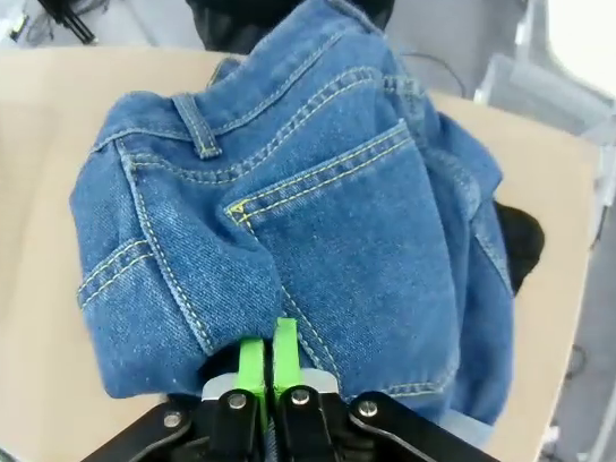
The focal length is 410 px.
Which is nearer to the camera, would you say: pixel (460, 59) or pixel (19, 376)?
A: pixel (19, 376)
B: pixel (460, 59)
Answer: A
Distance of pixel (66, 343) from the lens?
A: 0.1 meters
B: 0.2 meters
C: 0.4 meters
Answer: C
Depth reading at pixel (550, 107)?
A: 1.8 meters
B: 1.2 meters
C: 2.5 meters
Answer: B
Looking at this photo, is pixel (580, 133) farther from the camera than pixel (0, 25)?
A: Yes
B: No
Answer: B
Give me the range from the camera to pixel (73, 0).
A: 1.5 meters
B: 2.9 meters
C: 5.5 meters
D: 0.8 meters
Answer: A
How far are pixel (550, 107) and pixel (0, 25) from each other?
A: 0.3 meters
B: 0.6 meters
C: 1.2 meters
D: 2.5 meters
Answer: D
